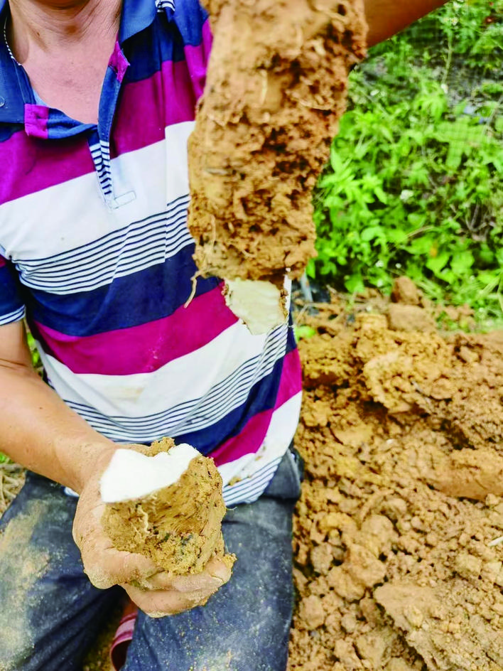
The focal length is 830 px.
[request] Is distance camera to the point at (40, 254) smaller than 230 centimeters? True or false?
[reply] True.
[request] What's the z-distance of the chunk of soil at (173, 519) from the camera (centimetres)? Digits only.
[reply] 83.9
[request] Give me the range from the camera to the point at (54, 143). Give it in centimetres. Digits only.
[reply] 93.0
[request] What's the range from the camera to the point at (101, 353) (centimetres)? Digits only.
[reply] 105.5
[request] Tell me the distance from the viewpoint to the point at (254, 73). Give it in centimetres. Digits only.
[reply] 69.1
